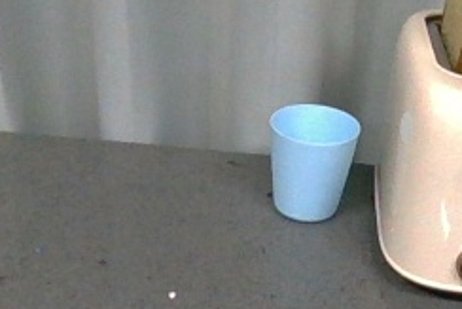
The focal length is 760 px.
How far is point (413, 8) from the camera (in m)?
0.681
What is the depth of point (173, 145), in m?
0.785
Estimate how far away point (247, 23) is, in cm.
70.6
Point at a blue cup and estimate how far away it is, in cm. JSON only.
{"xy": [309, 146], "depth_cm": 61.2}
